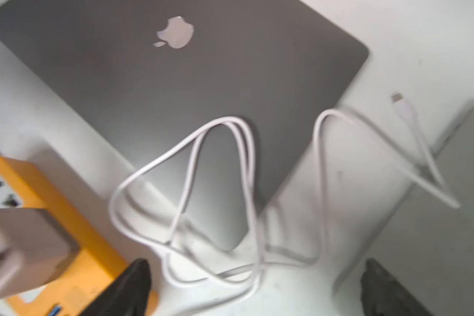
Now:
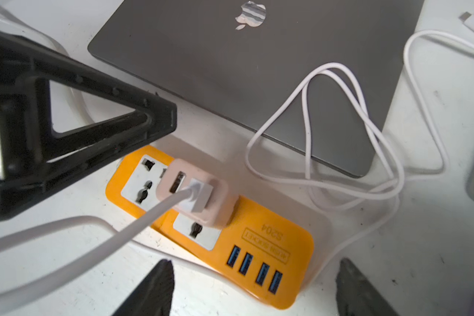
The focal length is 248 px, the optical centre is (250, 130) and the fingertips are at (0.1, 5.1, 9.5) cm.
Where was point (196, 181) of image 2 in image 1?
out of view
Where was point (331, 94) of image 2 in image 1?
[226, 151]
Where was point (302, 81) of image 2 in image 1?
[200, 128]
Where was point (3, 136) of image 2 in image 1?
out of view
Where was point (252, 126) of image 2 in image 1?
[134, 165]
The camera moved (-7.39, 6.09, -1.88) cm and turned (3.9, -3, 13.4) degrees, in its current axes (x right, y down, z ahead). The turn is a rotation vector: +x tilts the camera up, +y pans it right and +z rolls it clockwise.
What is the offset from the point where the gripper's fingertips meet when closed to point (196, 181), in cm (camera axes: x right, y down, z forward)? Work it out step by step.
Same point in image 1: out of view, so can't triangulate
Depth ≈ 13.5 cm
Right of the camera ≈ -3.0 cm
Down from the camera ≈ 2.6 cm
From the fingertips = (right, down, depth) − fingertips = (-3.0, 2.6, 13.5) − (0.1, 5.1, 9.5) = (-3.1, -2.5, 4.0) cm
Between the fingers? no
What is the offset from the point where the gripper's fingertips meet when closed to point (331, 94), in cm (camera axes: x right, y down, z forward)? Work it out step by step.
Same point in image 1: (226, 151)
Lens distortion: small
Corrected for the turn = (226, 151) rotated by (-3.9, 3, -13.4) degrees = (246, 171)
Disparity in x = 246 − 331 = -85 px
Pixels from centre = 246 − 250 = -4 px
Depth = (focal length × move right − pixels from centre × move ahead) / disparity = (248 × (-7.39) − (-4) × (-1.88)) / (-85) = (-1832.72 − 7.52) / (-85) = -1840.24 / (-85) = 21.6 cm
Right of the camera ≈ 7.0 cm
Down from the camera ≈ -2.9 cm
From the fingertips = (right, down, depth) − fingertips = (7.0, -2.9, 21.6) − (0.1, 5.1, 9.5) = (6.9, -8.0, 12.1) cm
Between the fingers? no
